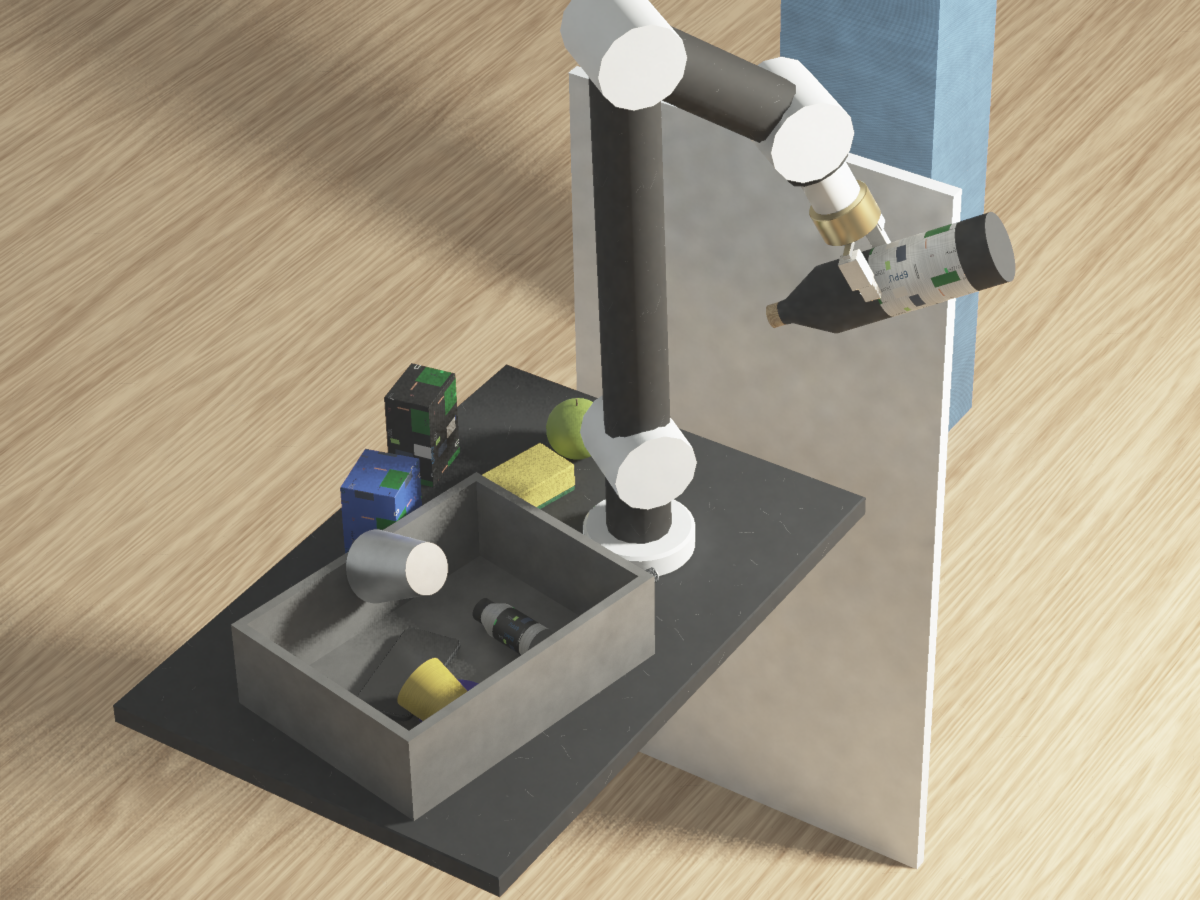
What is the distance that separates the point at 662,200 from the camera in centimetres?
390.1

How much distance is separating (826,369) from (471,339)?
160.2cm

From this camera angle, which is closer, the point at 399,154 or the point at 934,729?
the point at 934,729

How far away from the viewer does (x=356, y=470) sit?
4098mm

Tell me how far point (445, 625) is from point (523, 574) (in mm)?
125

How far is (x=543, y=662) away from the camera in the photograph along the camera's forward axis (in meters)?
3.887

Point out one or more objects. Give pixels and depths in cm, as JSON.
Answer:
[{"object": "phone", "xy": [402, 667], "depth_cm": 401.9}, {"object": "box", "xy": [424, 420], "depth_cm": 426.5}]

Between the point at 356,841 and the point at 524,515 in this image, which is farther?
the point at 356,841

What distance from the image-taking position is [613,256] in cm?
391.8

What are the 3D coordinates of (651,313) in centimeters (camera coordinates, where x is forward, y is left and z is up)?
(396.8, -6.1, 16.1)

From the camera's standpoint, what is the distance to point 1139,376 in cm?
586.1

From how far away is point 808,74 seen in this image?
3998 millimetres

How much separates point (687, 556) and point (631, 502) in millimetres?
132

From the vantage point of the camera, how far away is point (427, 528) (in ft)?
13.466

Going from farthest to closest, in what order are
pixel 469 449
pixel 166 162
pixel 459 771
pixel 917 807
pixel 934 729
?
pixel 166 162
pixel 934 729
pixel 917 807
pixel 469 449
pixel 459 771

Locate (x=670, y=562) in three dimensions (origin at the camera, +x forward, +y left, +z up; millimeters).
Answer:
(4164, -87, -139)

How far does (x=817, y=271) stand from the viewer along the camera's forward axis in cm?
413.7

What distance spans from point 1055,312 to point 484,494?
2.133 metres
